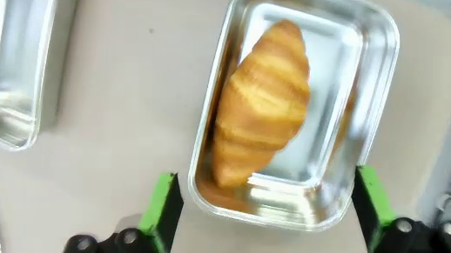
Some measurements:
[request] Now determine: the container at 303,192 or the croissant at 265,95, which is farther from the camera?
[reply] The container.
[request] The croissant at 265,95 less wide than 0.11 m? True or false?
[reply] True.
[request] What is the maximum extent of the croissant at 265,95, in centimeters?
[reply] 12.5 cm.
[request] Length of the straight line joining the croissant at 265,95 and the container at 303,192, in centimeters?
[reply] 11.3 cm.
